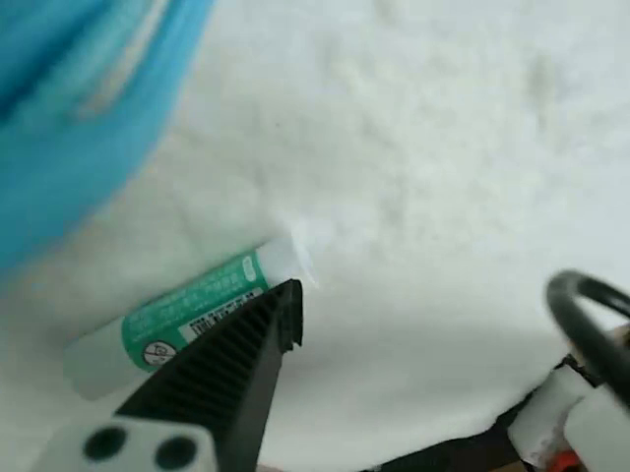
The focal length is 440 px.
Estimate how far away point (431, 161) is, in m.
0.14
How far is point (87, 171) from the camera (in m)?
0.12
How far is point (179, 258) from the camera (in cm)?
14.1
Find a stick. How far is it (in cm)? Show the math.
Position in the image: (187, 305)
Edges: (71, 379), (295, 260)
Span in pixels = sqrt((295 - 71)**2 + (379 - 260)**2) = 254 px
Actual span ~ 8.3 cm
Distance = focal length * actual span / span in pixels = 440 * 8.3 / 254 = 14.4 cm
